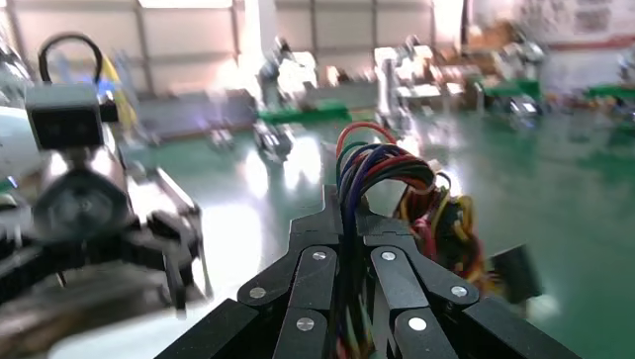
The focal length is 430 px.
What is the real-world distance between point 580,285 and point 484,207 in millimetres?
1241

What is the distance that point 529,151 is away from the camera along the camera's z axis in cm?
507.6

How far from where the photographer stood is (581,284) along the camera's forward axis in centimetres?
237.4

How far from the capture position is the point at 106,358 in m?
0.926

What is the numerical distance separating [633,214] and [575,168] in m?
1.213

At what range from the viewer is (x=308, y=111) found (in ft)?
18.481

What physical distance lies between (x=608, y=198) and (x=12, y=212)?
4.074m

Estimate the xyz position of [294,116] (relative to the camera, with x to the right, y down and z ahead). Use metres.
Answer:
(-0.298, -0.806, 5.562)

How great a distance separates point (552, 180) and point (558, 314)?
2300mm

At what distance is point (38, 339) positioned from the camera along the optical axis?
1443 millimetres

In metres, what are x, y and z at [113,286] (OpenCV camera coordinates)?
(-0.844, 0.442, 1.755)

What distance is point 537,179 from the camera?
13.597 feet

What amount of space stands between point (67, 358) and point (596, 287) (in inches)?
99.44

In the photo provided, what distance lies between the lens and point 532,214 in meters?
3.364

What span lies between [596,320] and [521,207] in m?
1.533

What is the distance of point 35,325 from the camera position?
1.511 m

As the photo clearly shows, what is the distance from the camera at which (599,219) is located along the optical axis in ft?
10.441

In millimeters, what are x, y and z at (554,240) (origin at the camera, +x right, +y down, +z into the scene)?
(1606, 417, 2901)
